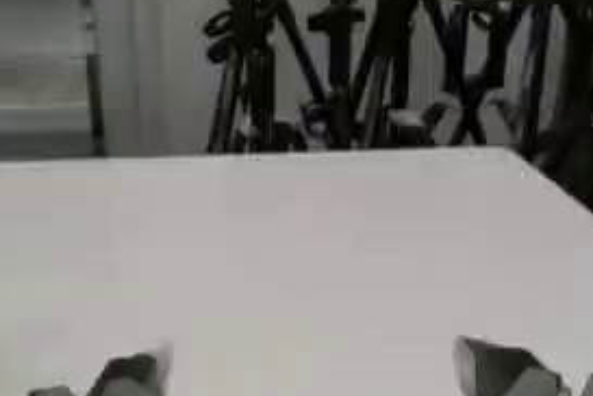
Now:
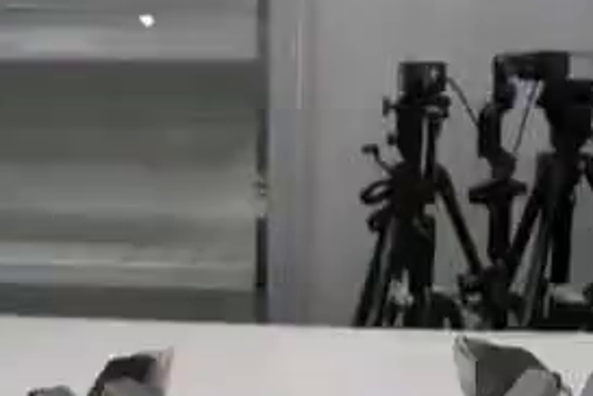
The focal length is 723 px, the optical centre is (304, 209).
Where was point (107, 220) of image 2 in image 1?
out of view
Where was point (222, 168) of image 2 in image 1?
[46, 3]
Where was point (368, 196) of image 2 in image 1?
[211, 29]
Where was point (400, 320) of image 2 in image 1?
[247, 149]
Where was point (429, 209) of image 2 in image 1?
[270, 40]
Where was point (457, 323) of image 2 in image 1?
[301, 151]
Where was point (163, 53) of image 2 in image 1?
out of view
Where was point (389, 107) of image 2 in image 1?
out of view
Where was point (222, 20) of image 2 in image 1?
out of view
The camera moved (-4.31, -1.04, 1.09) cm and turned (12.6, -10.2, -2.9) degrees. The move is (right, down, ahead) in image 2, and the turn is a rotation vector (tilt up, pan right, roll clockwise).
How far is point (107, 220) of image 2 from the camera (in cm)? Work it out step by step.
Same point in image 1: out of view, so can't triangulate
Estimated depth ≈ 145.8 cm
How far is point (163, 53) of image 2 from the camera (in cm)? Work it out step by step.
Same point in image 1: out of view, so can't triangulate
Estimated depth ≈ 113.0 cm
